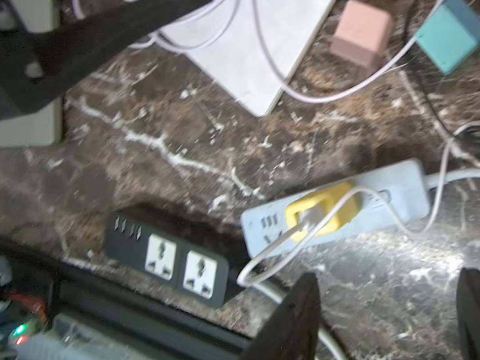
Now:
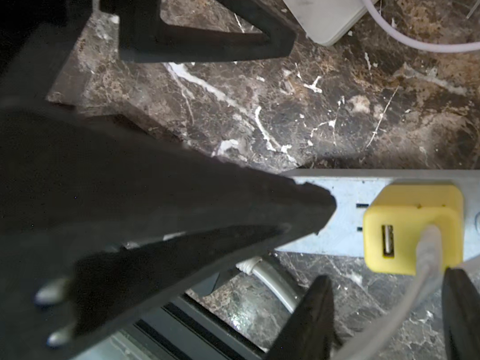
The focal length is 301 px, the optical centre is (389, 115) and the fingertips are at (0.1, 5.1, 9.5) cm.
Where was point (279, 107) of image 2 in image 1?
[246, 164]
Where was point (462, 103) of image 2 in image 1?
[356, 127]
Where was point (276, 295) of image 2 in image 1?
[272, 298]
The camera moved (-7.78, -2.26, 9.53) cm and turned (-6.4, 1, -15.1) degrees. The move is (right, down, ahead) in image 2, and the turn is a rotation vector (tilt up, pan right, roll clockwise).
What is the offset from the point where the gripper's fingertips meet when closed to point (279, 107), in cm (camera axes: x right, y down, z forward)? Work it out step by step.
Same point in image 1: (246, 164)
Lens distortion: small
With the camera's turn undone = (246, 164) rotated by (6.4, -1, 15.1) degrees = (237, 91)
Disparity in x = 237 − 279 = -42 px
Pixels from centre = 237 − 389 = -152 px
Depth = (focal length × move right − pixels from centre × move ahead) / disparity = (301 × (-7.78) − (-152) × 9.53) / (-42) = (-2341.78 − (-1448.56)) / (-42) = -893.22 / (-42) = 21.3 cm
Right of the camera = (x − centre x) × depth / focal length = (279 − 389) × 21.3 / 301 = -7.8 cm
Down from the camera = (y − centre y) × depth / focal length = (107 − 115) × 21.3 / 301 = -0.6 cm
Offset = (right, down, depth) − fingertips = (-7.8, -0.6, 21.3) − (0.1, 5.1, 9.5) = (-7.9, -5.7, 11.8) cm
Would closing now pinch that exact spot? no
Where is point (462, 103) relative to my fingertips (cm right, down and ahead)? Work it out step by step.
Same point in image 1: (356, 127)
Lens distortion: small
With the camera's turn undone = (356, 127) rotated by (6.4, -1, 15.1) degrees = (353, 84)
Disparity in x = 353 − 462 = -109 px
Pixels from centre = 353 − 389 = -36 px
Depth = (focal length × move right − pixels from centre × move ahead) / disparity = (301 × (-7.78) − (-36) × 9.53) / (-109) = (-2341.78 − (-343.08)) / (-109) = -1998.7 / (-109) = 18.3 cm
Right of the camera = (x − centre x) × depth / focal length = (462 − 389) × 18.3 / 301 = 4.4 cm
Down from the camera = (y − centre y) × depth / focal length = (103 − 115) × 18.3 / 301 = -0.7 cm
Offset = (right, down, depth) − fingertips = (4.4, -0.7, 18.3) − (0.1, 5.1, 9.5) = (4.3, -5.8, 8.8) cm
Would closing now pinch that exact spot? no
